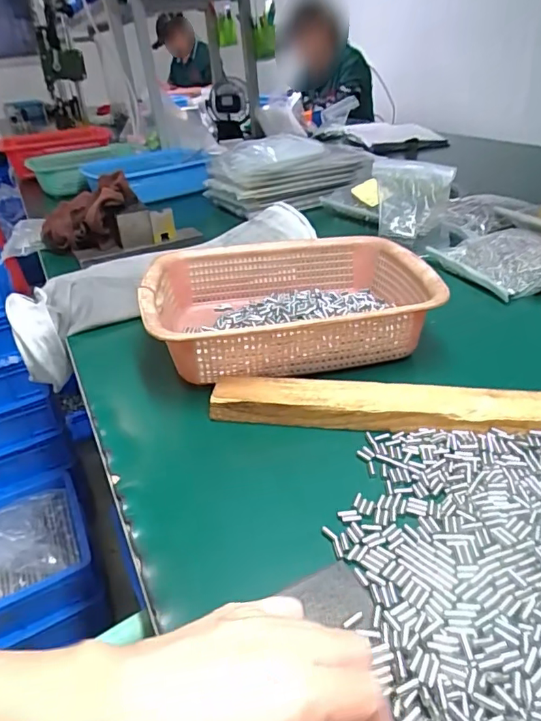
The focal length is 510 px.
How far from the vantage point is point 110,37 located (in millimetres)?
2448

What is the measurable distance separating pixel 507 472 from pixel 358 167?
0.81 metres

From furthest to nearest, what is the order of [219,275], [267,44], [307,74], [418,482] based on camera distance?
1. [307,74]
2. [267,44]
3. [219,275]
4. [418,482]

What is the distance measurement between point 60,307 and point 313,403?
1.154ft

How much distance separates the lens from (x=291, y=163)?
0.96 m

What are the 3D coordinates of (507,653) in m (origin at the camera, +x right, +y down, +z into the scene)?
(0.121, 0.149, 0.261)

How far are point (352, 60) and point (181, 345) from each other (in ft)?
6.32

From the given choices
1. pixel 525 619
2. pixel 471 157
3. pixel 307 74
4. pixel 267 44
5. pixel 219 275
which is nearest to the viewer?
pixel 525 619

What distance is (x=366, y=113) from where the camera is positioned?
6.256 feet

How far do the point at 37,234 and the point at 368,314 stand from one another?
0.73 metres

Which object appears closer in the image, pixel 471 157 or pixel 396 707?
pixel 396 707

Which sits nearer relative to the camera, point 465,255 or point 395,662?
point 395,662

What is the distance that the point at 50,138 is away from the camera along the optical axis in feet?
4.87

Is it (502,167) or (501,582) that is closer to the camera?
(501,582)

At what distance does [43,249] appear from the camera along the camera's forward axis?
89.8cm

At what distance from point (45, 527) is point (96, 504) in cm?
33.3

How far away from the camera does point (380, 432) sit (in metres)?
0.43

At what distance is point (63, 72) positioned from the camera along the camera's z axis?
2.26m

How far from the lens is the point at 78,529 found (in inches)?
44.21

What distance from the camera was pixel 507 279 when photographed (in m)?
0.62

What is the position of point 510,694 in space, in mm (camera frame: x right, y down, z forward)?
(115, 160, 245)

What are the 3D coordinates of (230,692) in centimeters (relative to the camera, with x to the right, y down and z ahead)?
(-1.5, 12.9, 19.9)

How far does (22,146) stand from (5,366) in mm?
733
